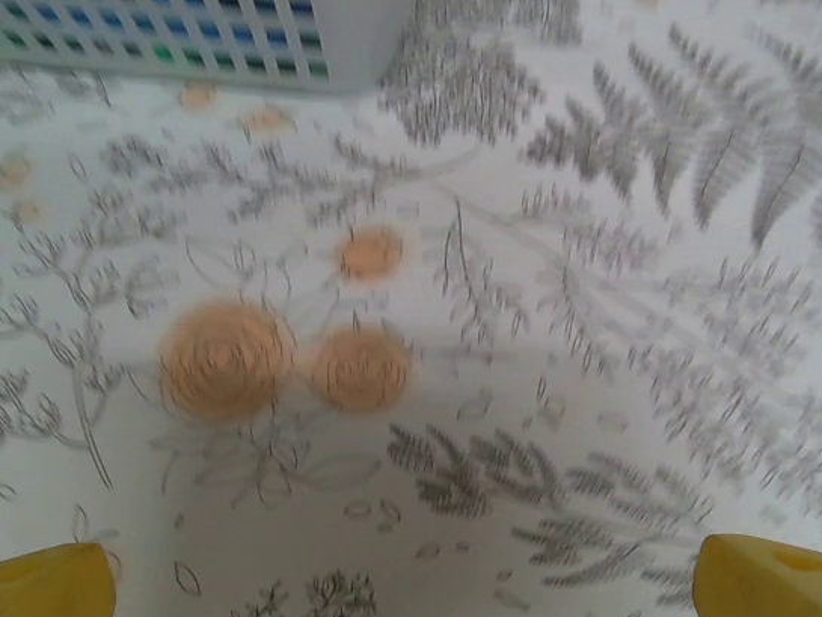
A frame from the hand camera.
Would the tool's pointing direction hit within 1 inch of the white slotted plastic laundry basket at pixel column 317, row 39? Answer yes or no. No.
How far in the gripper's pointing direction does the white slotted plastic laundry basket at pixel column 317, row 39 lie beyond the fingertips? 5.0 inches.
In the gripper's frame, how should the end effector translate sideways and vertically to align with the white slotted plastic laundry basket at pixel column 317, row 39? Left by 1.0 inches, up by 3.1 inches.
